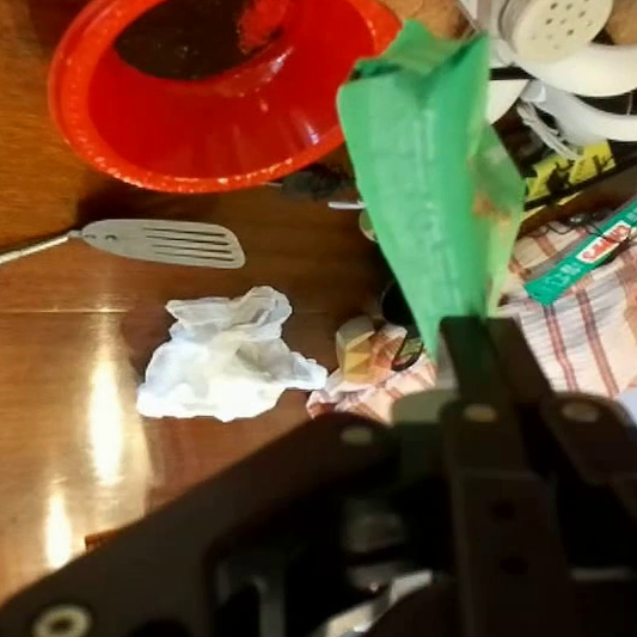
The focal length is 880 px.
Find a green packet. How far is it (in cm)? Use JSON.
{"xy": [438, 178], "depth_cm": 16.0}
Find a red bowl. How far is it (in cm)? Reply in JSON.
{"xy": [183, 136], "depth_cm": 41.3}
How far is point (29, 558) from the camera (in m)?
0.836
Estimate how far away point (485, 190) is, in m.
0.167
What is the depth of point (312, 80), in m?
0.414
